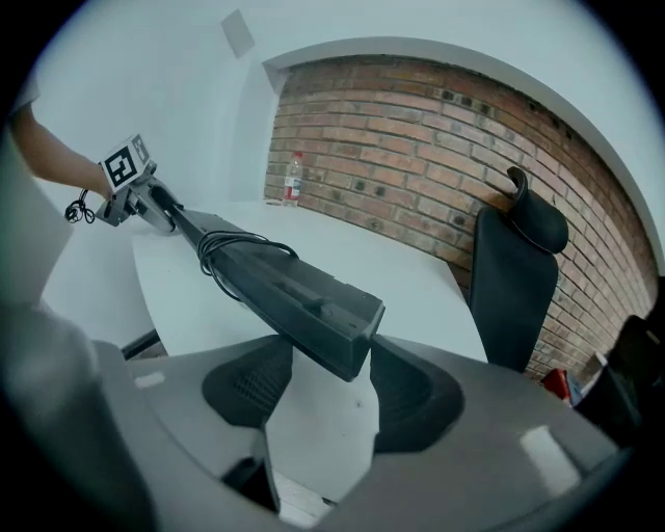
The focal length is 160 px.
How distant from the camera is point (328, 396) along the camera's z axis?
100mm

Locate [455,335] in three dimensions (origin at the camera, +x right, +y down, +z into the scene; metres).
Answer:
(0.180, 0.107, 0.182)

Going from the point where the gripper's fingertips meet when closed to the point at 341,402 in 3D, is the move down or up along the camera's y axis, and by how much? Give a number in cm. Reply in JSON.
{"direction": "down", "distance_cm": 5.6}

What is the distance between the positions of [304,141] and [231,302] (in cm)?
69.8

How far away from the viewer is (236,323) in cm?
13.9

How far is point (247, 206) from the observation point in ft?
1.76

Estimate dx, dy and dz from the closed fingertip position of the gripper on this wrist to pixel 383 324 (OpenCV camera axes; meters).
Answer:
(0.071, 0.025, 0.074)

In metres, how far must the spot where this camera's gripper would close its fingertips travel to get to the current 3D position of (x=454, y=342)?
0.19

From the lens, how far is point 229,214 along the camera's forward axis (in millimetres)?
412

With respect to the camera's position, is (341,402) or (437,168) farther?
(437,168)

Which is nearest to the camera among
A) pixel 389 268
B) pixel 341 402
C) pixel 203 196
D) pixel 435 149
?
pixel 341 402

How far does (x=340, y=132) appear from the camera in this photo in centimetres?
50.4

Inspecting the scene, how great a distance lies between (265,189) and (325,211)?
0.38 metres

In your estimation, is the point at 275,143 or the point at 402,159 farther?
the point at 275,143

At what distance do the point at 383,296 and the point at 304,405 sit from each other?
0.18 m

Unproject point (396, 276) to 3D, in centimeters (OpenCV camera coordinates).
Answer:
(12.9, 3.1, 30.0)

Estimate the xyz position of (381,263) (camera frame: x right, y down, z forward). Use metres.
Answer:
(0.112, 0.005, 0.340)

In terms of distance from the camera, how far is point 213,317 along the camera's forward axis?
0.447 ft

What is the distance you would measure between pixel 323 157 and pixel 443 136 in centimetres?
44.2

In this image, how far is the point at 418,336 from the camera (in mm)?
172

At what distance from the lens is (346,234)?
0.47 metres

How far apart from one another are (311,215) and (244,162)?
42.9 cm

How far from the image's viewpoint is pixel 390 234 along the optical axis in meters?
0.55

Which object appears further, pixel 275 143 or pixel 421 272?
pixel 275 143

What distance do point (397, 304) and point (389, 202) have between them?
420mm

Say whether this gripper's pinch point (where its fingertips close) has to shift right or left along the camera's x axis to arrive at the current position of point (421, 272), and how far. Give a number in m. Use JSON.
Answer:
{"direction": "right", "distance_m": 0.223}

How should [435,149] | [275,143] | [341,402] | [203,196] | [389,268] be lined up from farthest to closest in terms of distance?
[275,143]
[203,196]
[435,149]
[389,268]
[341,402]
